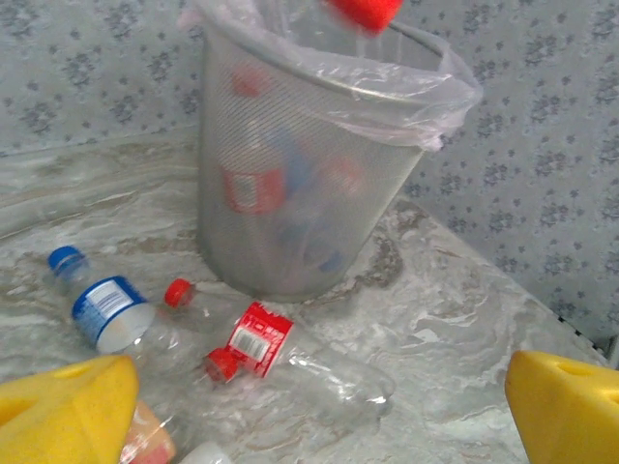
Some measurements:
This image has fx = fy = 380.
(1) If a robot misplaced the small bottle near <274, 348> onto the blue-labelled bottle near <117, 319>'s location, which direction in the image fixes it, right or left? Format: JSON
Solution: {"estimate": "right"}
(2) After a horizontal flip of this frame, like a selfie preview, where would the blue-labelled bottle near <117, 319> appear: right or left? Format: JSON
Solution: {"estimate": "right"}
